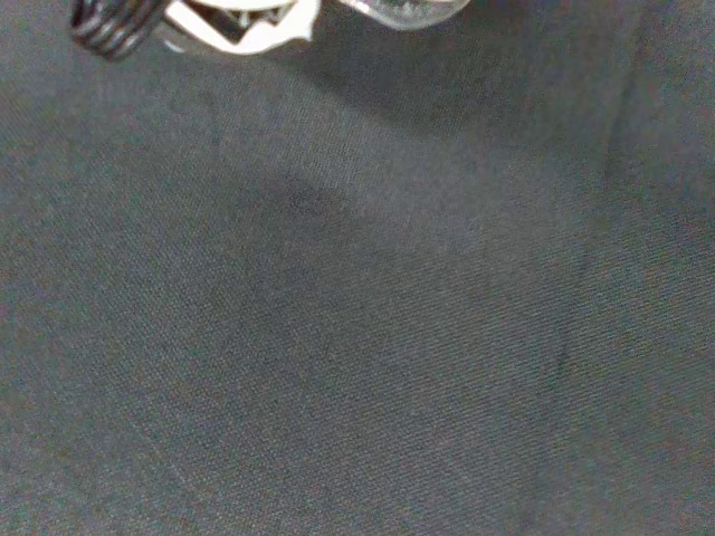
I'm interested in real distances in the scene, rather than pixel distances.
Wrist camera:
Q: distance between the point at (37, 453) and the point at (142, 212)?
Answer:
0.05 m
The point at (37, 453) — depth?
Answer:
0.13 m
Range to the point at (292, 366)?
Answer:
0.14 m
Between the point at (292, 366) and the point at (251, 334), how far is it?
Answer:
0.01 m
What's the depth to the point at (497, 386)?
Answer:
0.15 m
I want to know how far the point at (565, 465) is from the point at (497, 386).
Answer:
0.02 m
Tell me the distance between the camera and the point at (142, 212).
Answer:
0.14 m
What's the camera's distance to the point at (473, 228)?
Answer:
0.15 m
